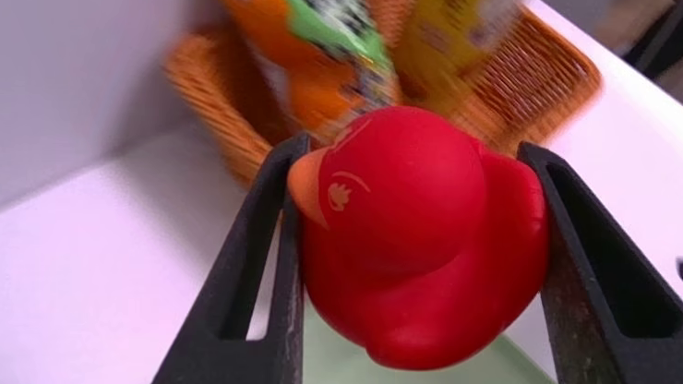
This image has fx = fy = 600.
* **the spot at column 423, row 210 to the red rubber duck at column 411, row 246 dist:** 0.7 centimetres.
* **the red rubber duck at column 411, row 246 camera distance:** 10.3 centimetres.
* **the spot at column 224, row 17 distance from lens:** 39.0 centimetres.
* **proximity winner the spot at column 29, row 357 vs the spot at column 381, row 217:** The spot at column 381, row 217.
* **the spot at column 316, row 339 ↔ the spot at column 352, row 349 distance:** 2.3 centimetres.
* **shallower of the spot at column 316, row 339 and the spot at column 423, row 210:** The spot at column 423, row 210.
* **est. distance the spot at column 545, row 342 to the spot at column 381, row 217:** 33.6 centimetres.
